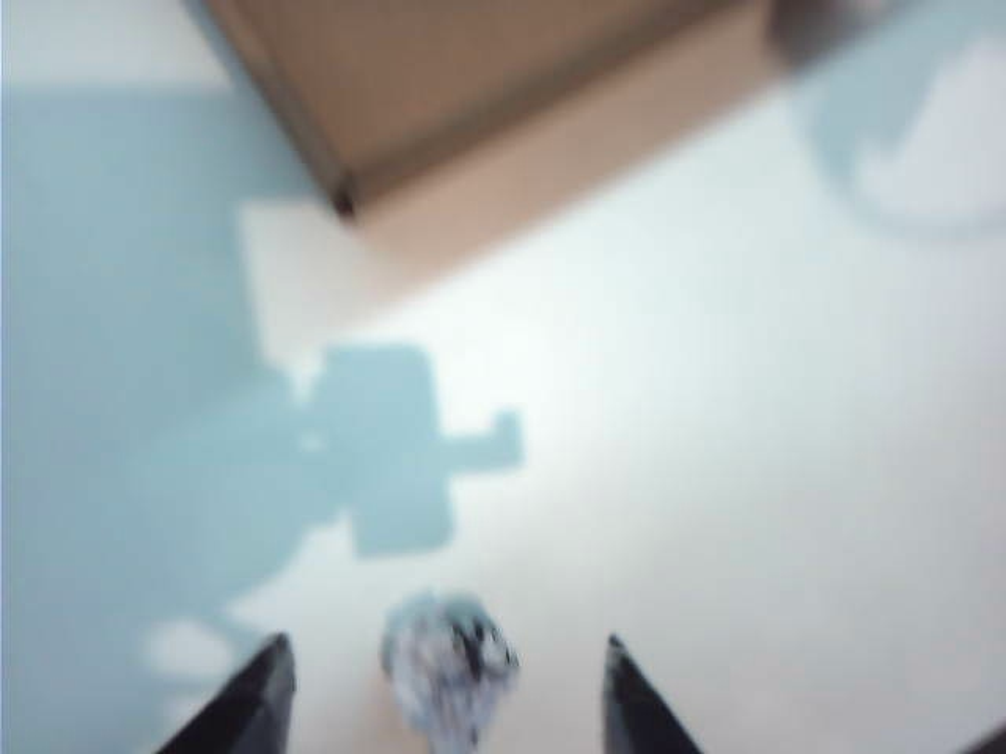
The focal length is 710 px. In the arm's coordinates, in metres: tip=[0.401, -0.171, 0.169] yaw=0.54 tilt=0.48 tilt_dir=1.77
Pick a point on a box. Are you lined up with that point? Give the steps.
Box: pixel (340, 198)
Where the gripper would land: (414, 474)
Error right in the image ≈ -0.022 m
Error up in the image ≈ 0.083 m
Image right, in the arm's axes = (cos(yaw), sin(yaw)) = (cos(0.54), sin(0.54)) = (0.858, 0.514)
Image up, in the arm's axes = (-sin(yaw), cos(yaw)) = (-0.514, 0.858)
Move = error right × image right + error up × image up = -0.022 × (0.858, 0.514) + 0.083 × (-0.514, 0.858) = (-0.062, 0.060) m
Goal = tip + move = (0.401, -0.171) + (-0.062, 0.060) = (0.339, -0.111) m
Distance to move = √((-0.062)² + 0.060²) = 0.086 m
Lined up (within 0.02 m)? 0.086 ≥ 0.02, so no
